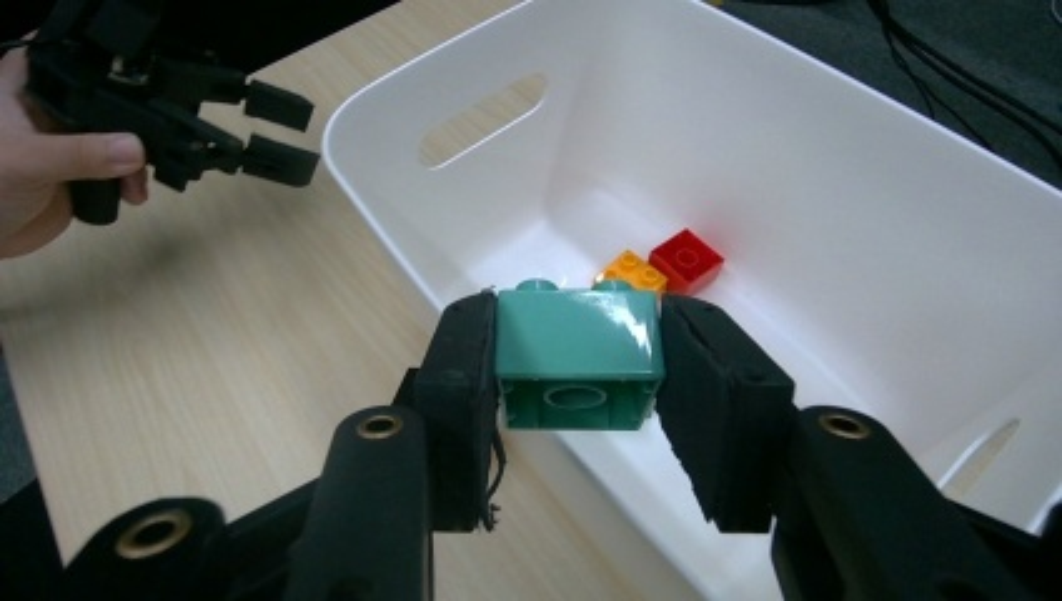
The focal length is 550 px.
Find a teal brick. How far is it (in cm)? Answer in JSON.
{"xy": [577, 351], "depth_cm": 9.7}
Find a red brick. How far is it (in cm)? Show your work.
Position in the image: (687, 259)
Edge pixels: (664, 243), (705, 284)
Span in pixels = √((705 - 664)² + (284 - 243)²) = 58 px
True span ≈ 3.4 cm
Depth = focal length × true span / span in pixels = 550 × 3.4 / 58 = 32.2 cm
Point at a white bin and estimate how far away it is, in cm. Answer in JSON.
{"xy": [880, 226], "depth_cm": 23.8}
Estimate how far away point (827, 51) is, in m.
1.430
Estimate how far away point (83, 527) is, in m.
0.289
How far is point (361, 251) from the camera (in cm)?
37.2
